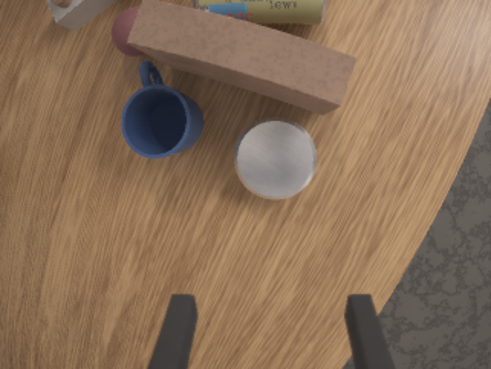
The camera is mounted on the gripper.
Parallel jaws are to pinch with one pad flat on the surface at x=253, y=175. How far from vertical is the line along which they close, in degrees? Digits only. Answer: 1
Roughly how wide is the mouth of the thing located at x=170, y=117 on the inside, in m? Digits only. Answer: 0.064
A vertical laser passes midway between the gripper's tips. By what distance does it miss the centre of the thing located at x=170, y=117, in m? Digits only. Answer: 0.133
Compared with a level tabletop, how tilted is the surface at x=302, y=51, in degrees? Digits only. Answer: 0
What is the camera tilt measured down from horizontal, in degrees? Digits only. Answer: 80
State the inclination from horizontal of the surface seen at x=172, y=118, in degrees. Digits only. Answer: 0
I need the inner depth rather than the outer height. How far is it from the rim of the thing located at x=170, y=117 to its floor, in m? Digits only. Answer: 0.065
